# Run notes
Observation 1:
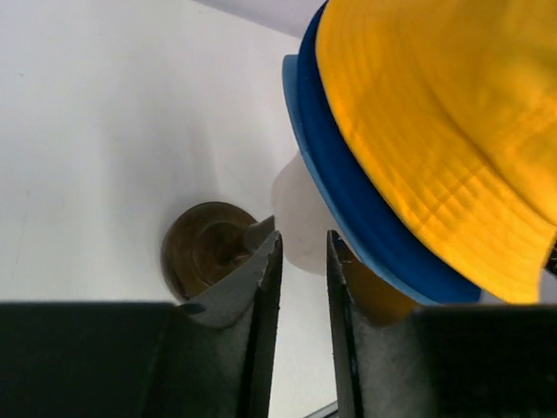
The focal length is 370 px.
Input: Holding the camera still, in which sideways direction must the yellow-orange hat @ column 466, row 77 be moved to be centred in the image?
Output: left
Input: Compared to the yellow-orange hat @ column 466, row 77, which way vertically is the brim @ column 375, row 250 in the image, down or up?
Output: down
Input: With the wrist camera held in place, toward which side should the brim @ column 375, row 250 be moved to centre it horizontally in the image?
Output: left
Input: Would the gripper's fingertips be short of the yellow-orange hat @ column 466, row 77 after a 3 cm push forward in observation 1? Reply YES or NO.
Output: YES
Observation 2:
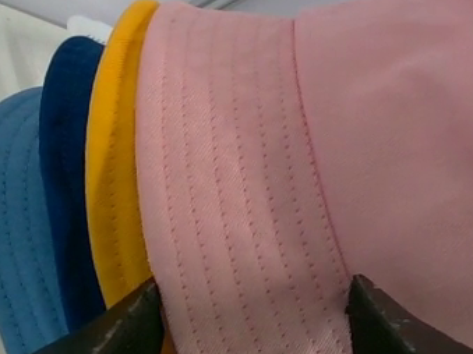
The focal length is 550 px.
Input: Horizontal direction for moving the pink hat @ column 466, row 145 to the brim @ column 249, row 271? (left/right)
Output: left
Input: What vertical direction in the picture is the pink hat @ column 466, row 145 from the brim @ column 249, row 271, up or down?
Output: up
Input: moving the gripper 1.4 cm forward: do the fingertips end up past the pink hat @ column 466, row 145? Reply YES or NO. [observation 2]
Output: NO
